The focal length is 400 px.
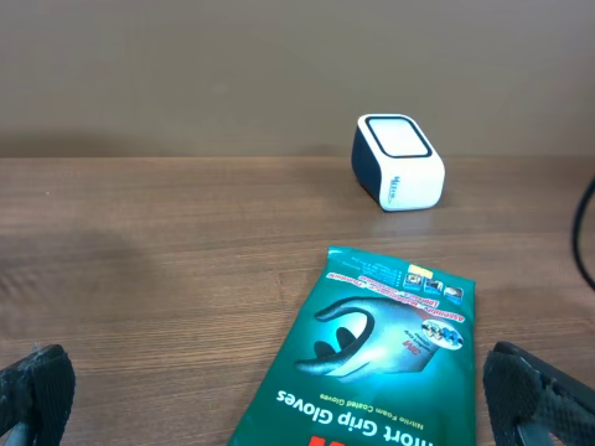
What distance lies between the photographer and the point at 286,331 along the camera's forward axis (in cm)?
32.0

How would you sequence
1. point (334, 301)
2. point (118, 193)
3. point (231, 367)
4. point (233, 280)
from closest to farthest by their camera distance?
point (231, 367) < point (334, 301) < point (233, 280) < point (118, 193)

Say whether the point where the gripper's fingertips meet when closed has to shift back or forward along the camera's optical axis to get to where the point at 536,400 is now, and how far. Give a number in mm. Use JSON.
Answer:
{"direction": "back", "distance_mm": 19}

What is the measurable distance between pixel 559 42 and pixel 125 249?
683mm

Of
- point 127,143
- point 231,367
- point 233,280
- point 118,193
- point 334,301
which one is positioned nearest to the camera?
point 231,367

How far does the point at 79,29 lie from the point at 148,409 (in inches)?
17.87

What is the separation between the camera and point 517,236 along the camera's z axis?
1.593 ft

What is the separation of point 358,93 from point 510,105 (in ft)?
0.86

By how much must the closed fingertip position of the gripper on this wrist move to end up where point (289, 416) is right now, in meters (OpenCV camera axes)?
(0.000, 0.084, 0.148)

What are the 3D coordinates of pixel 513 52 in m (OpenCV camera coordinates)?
(0.326, -0.257, 0.615)

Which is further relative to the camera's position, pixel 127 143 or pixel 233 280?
pixel 127 143

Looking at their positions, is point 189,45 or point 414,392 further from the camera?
point 189,45

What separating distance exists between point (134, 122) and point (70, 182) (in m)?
0.12

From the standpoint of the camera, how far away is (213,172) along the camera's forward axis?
55.1 cm

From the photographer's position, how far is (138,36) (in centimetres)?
49.6

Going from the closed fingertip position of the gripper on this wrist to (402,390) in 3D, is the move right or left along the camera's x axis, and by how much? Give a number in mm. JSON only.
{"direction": "right", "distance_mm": 71}

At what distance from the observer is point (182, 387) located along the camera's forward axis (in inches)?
10.59

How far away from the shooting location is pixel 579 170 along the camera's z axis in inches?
27.11

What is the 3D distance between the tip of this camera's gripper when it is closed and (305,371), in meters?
0.19

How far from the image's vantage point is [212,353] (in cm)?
29.5

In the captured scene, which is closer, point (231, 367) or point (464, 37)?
point (231, 367)

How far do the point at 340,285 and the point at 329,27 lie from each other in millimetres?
370

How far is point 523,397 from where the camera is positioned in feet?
0.26

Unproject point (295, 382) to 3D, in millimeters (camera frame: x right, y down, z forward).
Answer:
(-1, 105, 264)

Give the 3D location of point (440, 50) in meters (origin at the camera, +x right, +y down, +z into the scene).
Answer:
(0.207, -0.250, 0.588)

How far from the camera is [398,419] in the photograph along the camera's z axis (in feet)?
0.79

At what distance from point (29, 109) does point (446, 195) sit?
57.2 centimetres
